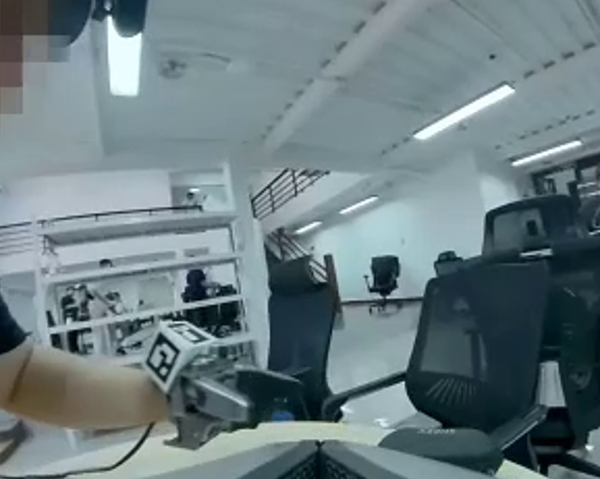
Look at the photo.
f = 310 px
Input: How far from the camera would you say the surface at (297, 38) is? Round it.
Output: 2.3 m
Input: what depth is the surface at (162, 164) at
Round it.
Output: 3.5 m
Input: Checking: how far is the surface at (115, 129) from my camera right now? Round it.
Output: 3.0 m
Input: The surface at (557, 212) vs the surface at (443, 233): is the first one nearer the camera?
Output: yes
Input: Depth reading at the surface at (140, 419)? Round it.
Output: 0.4 m
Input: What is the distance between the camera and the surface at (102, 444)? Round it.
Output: 2.1 m
